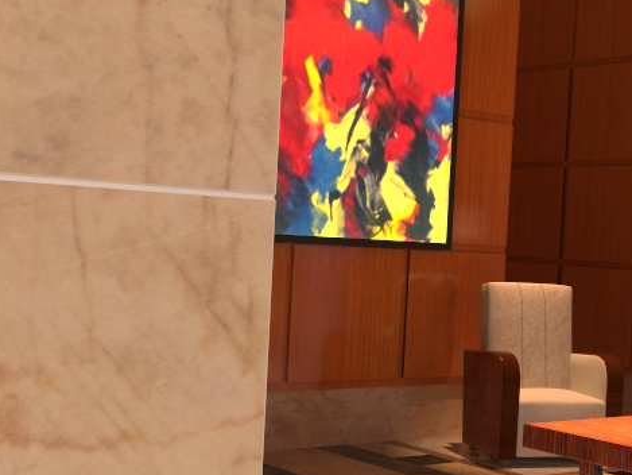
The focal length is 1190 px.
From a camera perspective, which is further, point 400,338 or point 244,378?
point 400,338

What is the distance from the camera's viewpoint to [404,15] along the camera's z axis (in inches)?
267

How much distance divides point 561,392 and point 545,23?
435cm

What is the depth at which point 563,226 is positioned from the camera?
31.6 ft

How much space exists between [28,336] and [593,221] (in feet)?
29.2

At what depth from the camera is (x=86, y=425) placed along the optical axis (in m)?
0.77

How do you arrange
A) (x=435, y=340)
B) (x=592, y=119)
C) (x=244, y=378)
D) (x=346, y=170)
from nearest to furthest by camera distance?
(x=244, y=378), (x=346, y=170), (x=435, y=340), (x=592, y=119)

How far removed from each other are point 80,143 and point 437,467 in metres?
5.60

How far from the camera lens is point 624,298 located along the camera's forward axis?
355 inches

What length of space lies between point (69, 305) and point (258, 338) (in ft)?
0.46

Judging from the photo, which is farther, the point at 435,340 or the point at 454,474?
the point at 435,340

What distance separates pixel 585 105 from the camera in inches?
372

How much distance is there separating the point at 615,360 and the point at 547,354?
43 cm

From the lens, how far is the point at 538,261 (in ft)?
32.3

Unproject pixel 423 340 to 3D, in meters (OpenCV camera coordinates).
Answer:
(0.64, 0.61, 7.00)

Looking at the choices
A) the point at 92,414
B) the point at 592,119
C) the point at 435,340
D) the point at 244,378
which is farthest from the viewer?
the point at 592,119

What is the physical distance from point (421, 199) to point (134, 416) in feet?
20.2

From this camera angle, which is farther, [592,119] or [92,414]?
[592,119]

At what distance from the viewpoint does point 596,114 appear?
9.36 meters

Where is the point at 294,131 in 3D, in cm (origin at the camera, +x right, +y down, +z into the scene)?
(-11, -56, 638)

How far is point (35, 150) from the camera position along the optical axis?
0.75 metres

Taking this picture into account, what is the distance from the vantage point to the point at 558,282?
9.67 meters

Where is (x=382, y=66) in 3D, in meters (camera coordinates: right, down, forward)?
(0.37, -0.95, 6.69)
